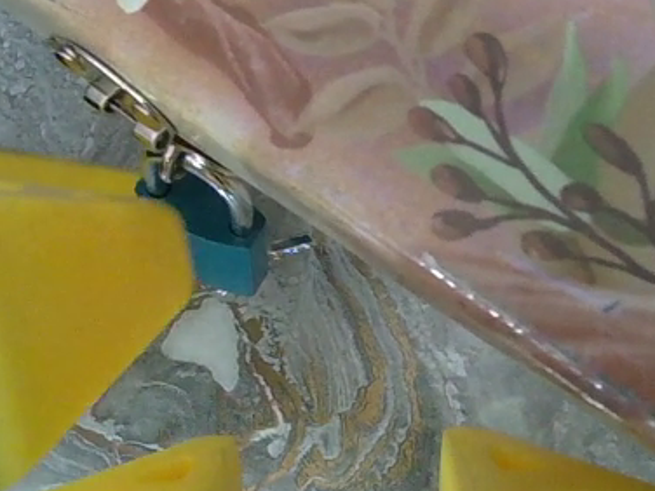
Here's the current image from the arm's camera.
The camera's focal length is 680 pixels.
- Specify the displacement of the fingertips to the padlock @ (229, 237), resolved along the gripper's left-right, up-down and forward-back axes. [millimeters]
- 19 mm to the left, 17 mm up and 36 mm forward.
